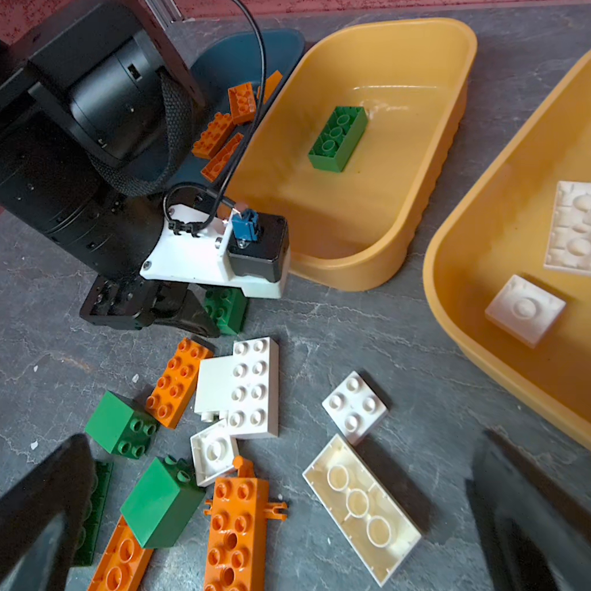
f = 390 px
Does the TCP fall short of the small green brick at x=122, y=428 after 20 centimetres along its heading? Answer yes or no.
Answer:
No
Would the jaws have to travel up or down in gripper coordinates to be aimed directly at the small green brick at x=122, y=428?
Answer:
Down
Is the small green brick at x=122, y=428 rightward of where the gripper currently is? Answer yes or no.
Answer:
No
